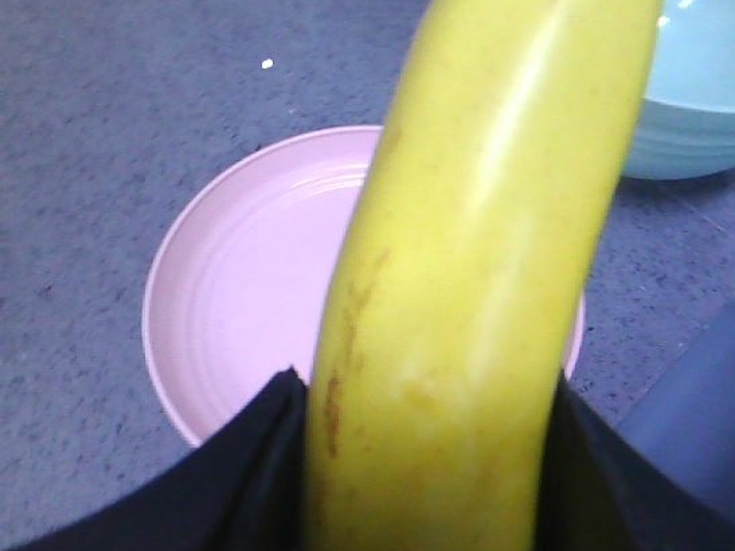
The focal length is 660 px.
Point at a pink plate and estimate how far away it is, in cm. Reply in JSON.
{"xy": [243, 264], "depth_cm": 32.9}
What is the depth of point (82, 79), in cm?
40.0
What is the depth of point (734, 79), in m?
0.39
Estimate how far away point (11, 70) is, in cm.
40.2
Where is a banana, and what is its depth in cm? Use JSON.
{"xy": [473, 234], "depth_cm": 8.8}
